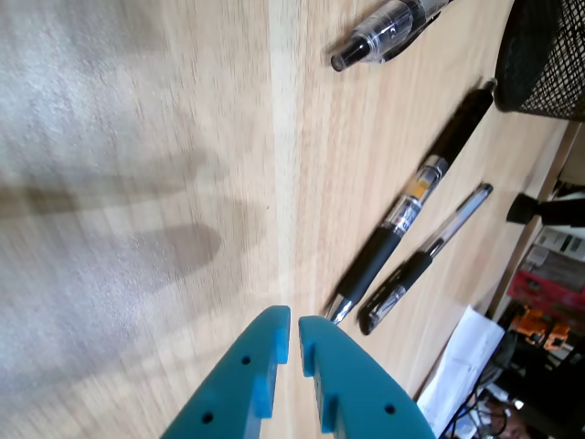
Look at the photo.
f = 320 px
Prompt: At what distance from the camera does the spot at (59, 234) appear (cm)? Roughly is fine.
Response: 10 cm

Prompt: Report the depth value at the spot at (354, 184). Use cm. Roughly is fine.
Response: 18 cm

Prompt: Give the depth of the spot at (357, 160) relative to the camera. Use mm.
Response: 171 mm

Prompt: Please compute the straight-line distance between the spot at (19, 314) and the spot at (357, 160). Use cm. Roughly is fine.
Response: 16 cm

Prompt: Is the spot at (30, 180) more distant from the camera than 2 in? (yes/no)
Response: Yes

